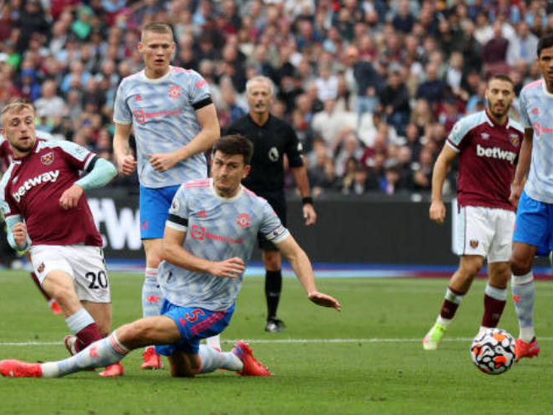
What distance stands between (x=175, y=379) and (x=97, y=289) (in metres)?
1.45

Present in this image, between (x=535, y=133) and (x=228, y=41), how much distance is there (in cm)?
3169

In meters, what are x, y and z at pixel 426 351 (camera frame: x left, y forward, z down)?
(-1.30, 21.57, 1.24)

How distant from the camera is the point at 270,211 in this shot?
53.4 ft

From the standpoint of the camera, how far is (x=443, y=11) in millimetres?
49426

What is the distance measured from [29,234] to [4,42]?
39.9 meters

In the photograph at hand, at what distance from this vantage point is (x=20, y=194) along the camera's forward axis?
17.4m

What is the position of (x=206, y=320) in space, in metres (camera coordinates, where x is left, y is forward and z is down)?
(0.45, 15.90, 0.72)

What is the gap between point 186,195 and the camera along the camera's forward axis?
1603 cm

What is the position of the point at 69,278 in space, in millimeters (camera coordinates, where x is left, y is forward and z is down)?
(1392, 16771, 479)

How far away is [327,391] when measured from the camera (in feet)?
49.5

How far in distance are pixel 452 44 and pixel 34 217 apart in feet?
104

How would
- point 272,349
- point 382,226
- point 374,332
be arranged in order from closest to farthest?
1. point 272,349
2. point 374,332
3. point 382,226

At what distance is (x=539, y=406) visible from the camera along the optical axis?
46.5 feet

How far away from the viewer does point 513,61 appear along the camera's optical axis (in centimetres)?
4611

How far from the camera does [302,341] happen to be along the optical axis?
2328cm

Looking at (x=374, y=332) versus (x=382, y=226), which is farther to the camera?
(x=382, y=226)

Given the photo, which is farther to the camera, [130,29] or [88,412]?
[130,29]

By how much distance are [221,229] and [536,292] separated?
68.1 ft

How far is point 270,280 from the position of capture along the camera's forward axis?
26094 mm

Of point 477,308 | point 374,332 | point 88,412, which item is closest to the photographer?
point 88,412

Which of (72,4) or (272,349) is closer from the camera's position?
(272,349)

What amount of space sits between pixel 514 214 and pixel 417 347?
1.62 m
